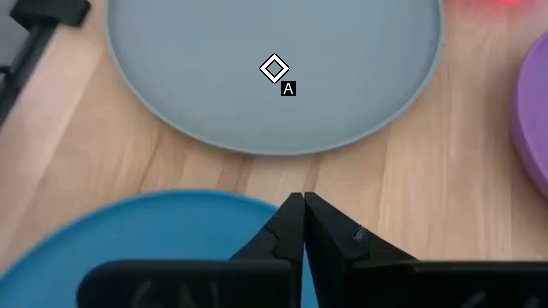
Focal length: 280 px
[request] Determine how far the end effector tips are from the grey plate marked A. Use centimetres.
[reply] Roughly 13.4 cm.
